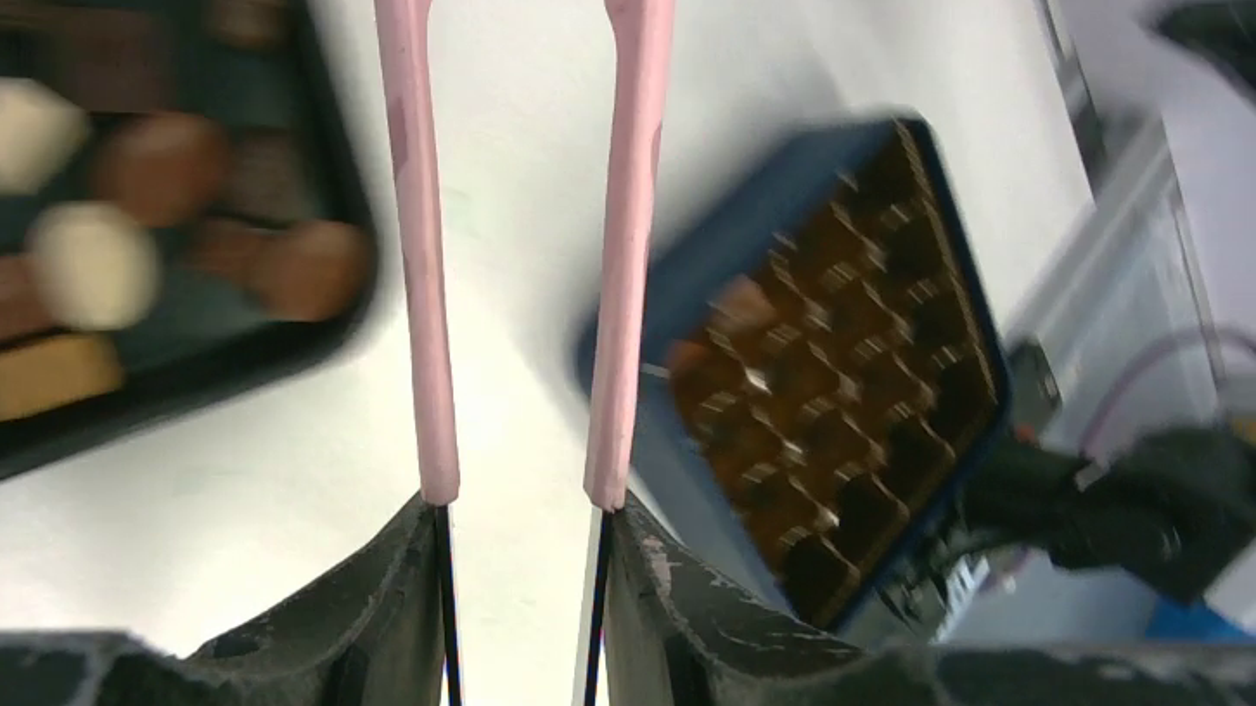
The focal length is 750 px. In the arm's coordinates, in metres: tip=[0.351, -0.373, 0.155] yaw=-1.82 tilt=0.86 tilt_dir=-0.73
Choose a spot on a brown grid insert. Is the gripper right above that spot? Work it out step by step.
Brown grid insert: at (831, 372)
Where the gripper would land: (341, 398)
Error right in the image ≈ 0.211 m
Error up in the image ≈ 0.001 m
Image right, in the arm's axes = (cos(yaw), sin(yaw)) = (cos(-1.82), sin(-1.82)) = (-0.247, -0.969)
Image up, in the arm's axes = (-sin(yaw), cos(yaw)) = (0.969, -0.247)
Move = error right × image right + error up × image up = 0.211 × (-0.247, -0.969) + 0.001 × (0.969, -0.247) = (-0.051, -0.205) m
New position = tip + move = (0.351, -0.373) + (-0.051, -0.205) = (0.300, -0.578) m
Distance to move = √((-0.051)² + (-0.205)²) = 0.211 m
Lined up (within 0.02 m)? 0.211 ≥ 0.02, so no
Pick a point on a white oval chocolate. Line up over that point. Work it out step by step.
White oval chocolate: at (92, 251)
Where the gripper would land: (341, 398)
Error right in the image ≈ -0.075 m
Error up in the image ≈ 0.051 m
Image right, in the arm's axes = (cos(yaw), sin(yaw)) = (cos(-1.82), sin(-1.82)) = (-0.247, -0.969)
Image up, in the arm's axes = (-sin(yaw), cos(yaw)) = (0.969, -0.247)
Move = error right × image right + error up × image up = -0.075 × (-0.247, -0.969) + 0.051 × (0.969, -0.247) = (0.068, 0.060) m
New position = tip + move = (0.351, -0.373) + (0.068, 0.060) = (0.419, -0.313) m
Distance to move = √(0.068² + 0.060²) = 0.091 m
Already lined up (within 0.02 m)? 0.091 ≥ 0.02, so no
